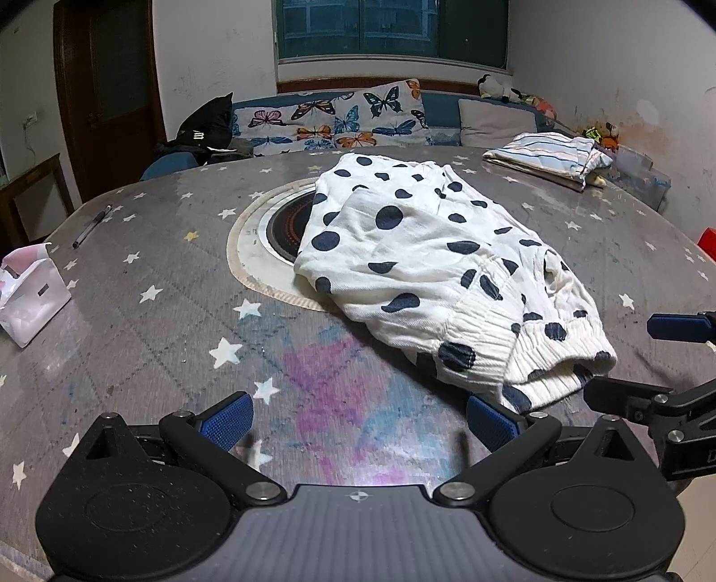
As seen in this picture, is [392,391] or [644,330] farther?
[644,330]

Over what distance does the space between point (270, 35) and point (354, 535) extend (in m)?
2.324

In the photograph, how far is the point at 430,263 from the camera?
211mm

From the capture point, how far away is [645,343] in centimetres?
20.3

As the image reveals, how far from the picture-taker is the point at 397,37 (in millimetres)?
2069

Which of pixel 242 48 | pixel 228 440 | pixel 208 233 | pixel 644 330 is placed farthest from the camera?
pixel 242 48

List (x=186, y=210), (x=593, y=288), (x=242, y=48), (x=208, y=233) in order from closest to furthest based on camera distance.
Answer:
(x=593, y=288) < (x=208, y=233) < (x=186, y=210) < (x=242, y=48)

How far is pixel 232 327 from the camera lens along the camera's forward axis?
0.745ft

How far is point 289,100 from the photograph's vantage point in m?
1.643

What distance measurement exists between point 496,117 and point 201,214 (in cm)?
209.8

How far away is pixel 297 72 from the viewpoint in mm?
1991

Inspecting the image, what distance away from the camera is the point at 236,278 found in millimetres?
272

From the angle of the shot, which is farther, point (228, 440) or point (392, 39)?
point (392, 39)

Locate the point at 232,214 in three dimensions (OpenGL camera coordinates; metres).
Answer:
(-0.158, 0.124, -0.379)

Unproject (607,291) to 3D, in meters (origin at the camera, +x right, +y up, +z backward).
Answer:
(0.236, 0.023, -0.256)

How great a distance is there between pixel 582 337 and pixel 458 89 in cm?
254.2

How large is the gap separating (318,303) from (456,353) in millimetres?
115

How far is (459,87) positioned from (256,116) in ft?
4.895

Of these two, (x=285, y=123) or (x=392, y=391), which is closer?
(x=392, y=391)

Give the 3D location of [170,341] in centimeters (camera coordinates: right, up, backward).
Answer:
(-13.8, -1.9, -21.5)

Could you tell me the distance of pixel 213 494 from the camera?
0.180 feet

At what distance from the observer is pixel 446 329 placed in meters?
0.172

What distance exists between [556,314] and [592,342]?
0.035 m
